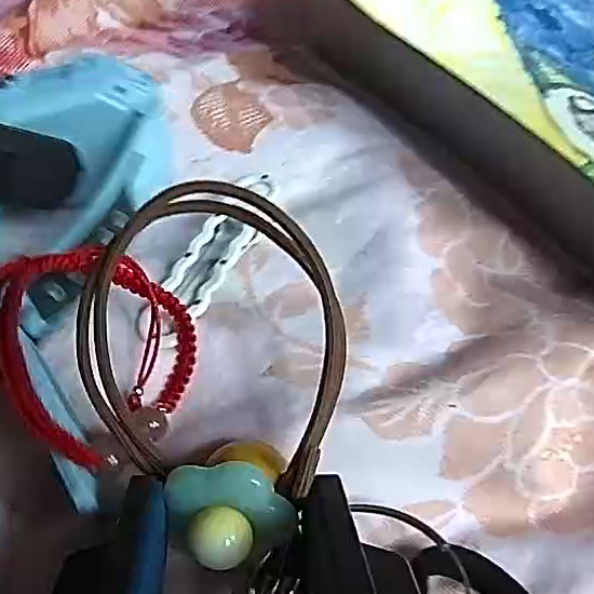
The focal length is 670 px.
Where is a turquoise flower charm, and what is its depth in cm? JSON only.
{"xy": [226, 512], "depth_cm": 11.3}
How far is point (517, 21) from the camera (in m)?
0.236
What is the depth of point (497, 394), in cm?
14.1
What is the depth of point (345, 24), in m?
0.207
